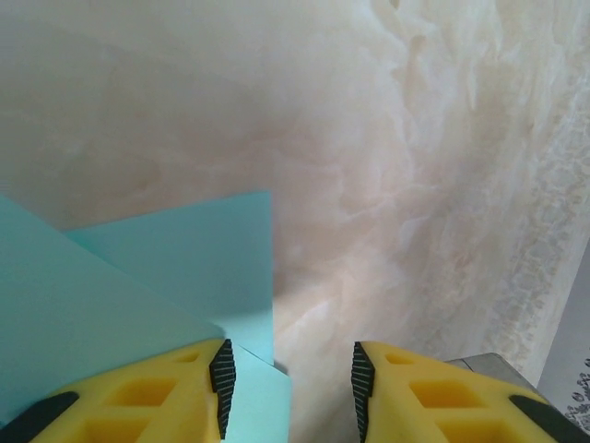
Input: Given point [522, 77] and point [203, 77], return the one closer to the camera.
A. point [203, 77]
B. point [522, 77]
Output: A
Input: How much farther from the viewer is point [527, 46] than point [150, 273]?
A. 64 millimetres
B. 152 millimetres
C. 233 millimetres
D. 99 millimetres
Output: D
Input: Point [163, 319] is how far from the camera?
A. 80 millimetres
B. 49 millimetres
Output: A
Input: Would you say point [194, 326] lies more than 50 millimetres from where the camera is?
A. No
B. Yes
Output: B
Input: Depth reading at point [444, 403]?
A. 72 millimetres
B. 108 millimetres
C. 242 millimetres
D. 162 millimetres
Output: A
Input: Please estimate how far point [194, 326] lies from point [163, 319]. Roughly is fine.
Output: 9 millimetres.
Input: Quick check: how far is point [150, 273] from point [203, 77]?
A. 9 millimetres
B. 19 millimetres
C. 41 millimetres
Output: C
